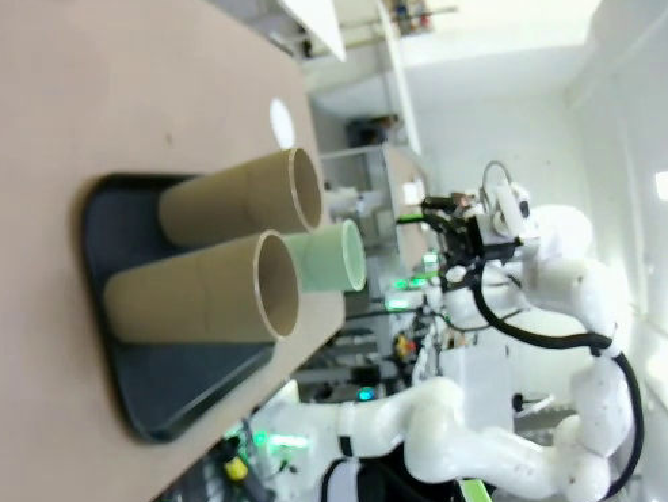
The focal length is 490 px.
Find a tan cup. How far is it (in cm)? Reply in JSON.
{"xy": [270, 193], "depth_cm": 43.7}
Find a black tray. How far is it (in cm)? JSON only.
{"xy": [167, 383], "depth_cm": 49.5}
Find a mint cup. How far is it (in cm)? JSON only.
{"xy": [327, 254], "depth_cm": 56.5}
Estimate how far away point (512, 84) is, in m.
3.935
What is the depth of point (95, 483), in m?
0.387
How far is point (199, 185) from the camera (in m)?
0.477
